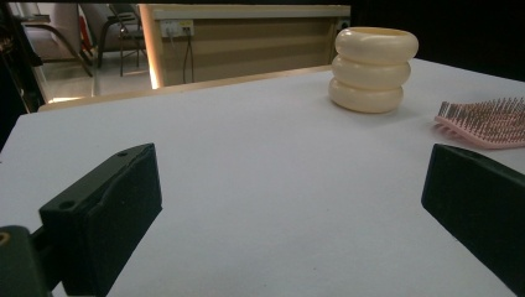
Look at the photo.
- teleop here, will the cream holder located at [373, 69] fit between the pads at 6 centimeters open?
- no
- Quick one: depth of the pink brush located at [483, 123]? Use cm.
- Approximately 31.2 centimeters.
